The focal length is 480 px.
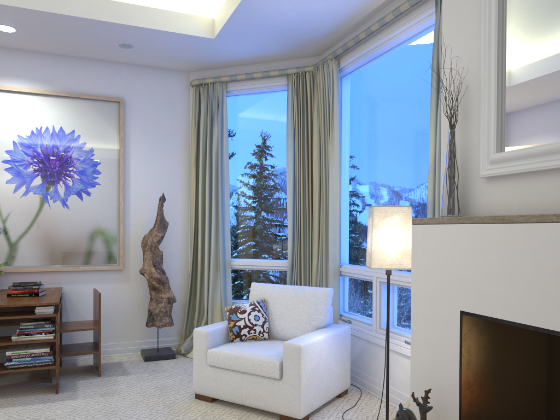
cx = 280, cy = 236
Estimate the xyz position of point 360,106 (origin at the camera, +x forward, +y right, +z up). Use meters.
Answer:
(3.52, 0.59, 0.94)

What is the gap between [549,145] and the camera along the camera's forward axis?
1.55 m

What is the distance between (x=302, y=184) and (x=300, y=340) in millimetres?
1596

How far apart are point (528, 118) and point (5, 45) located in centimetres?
380

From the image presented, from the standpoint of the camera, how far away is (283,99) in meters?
4.14

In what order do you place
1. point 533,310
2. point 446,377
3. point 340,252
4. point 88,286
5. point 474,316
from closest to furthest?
1. point 533,310
2. point 474,316
3. point 446,377
4. point 340,252
5. point 88,286

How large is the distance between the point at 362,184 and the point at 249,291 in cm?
140

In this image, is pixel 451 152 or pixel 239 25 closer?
pixel 451 152

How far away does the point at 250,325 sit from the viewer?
3.15 m

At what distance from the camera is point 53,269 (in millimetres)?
3938

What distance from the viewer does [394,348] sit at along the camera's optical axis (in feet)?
9.81

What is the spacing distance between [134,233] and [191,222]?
498mm

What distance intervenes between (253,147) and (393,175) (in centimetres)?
151

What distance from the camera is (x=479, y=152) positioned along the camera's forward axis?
6.13ft

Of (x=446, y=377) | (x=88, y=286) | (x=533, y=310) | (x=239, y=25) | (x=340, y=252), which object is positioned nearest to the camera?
(x=533, y=310)

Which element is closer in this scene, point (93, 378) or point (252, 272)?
point (93, 378)

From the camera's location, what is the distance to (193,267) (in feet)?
14.3

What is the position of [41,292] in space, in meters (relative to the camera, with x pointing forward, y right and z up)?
(3.45, -1.70, -0.40)

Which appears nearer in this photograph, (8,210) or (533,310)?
(533,310)

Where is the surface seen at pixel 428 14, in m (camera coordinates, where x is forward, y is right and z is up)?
(2.73, 0.84, 1.25)

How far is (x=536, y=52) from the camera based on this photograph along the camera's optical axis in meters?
1.62

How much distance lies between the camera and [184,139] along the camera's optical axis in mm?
4359

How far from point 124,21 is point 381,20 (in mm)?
1752
